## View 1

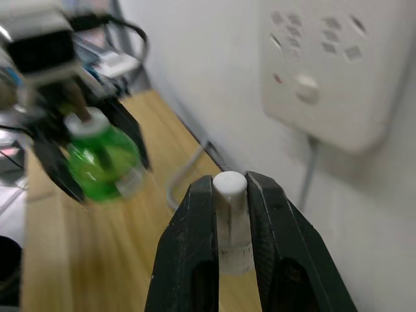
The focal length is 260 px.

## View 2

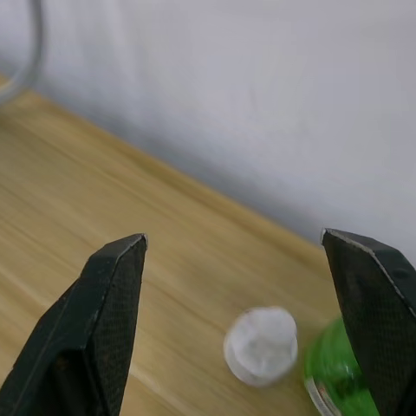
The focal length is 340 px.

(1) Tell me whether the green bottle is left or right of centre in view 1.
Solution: left
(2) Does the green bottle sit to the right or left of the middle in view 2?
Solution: right
